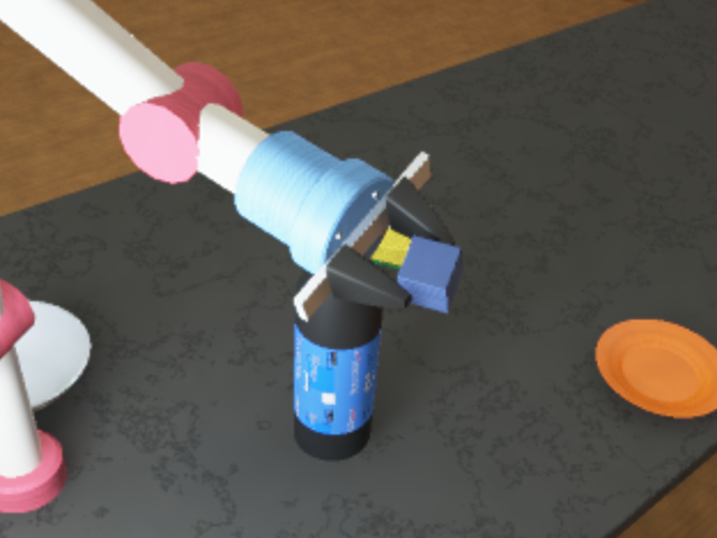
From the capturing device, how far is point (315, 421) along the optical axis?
33.67 inches

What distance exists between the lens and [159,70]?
58.3 centimetres

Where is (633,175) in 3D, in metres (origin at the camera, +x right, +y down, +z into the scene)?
(0.399, -0.135, 1.313)

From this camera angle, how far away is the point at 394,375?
0.978m

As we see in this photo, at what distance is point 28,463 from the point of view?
0.812 metres

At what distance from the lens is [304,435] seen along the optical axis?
2.883ft

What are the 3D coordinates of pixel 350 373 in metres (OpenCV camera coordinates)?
(-0.006, 0.092, 0.812)

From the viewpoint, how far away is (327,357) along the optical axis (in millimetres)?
798

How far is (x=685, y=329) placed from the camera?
1.037 metres

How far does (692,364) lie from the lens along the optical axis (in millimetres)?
1009

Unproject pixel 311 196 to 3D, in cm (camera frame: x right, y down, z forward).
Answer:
(-2.6, -4.1, 53.0)

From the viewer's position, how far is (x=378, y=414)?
0.935 metres
